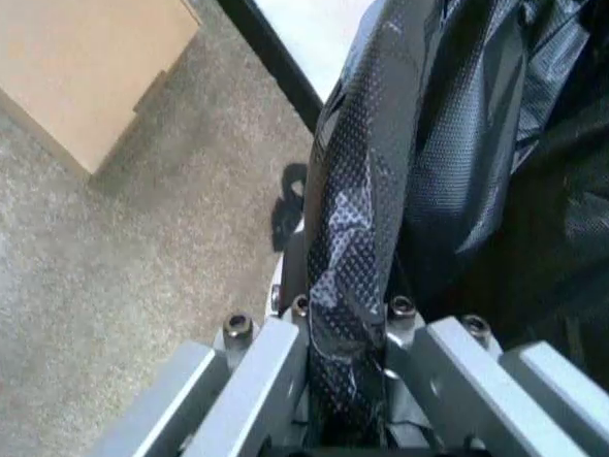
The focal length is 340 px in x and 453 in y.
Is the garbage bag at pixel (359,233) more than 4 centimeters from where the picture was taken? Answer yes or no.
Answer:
yes
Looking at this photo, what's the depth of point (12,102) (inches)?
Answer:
Its depth is about 11 inches.
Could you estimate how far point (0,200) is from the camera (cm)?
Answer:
The camera is 32 centimeters from point (0,200).
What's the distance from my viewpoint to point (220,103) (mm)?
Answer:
Close to 463 millimeters.
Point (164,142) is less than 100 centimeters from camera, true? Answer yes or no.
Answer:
yes
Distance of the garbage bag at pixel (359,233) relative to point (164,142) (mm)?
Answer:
Best guess: 384 millimeters.
